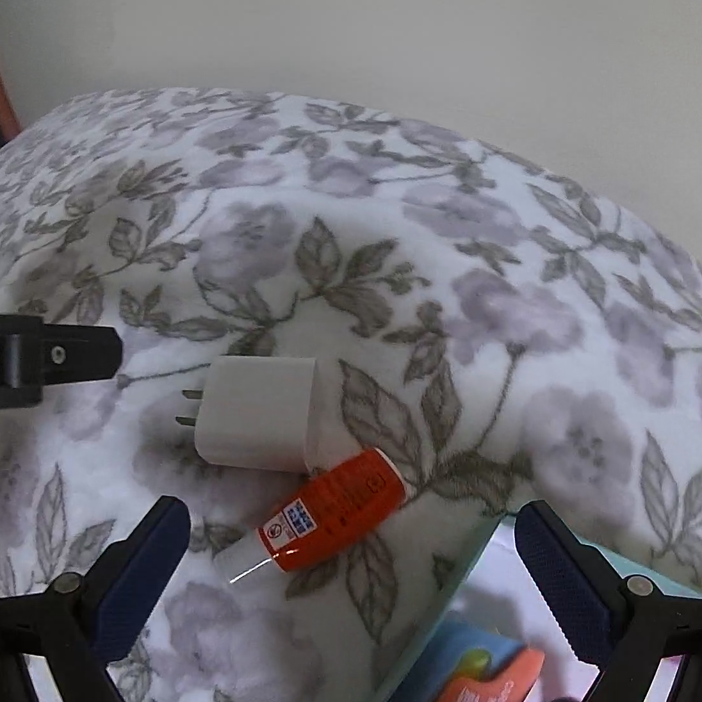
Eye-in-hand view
The orange glue stick at pixel 342,504 is approximately 24mm in width.
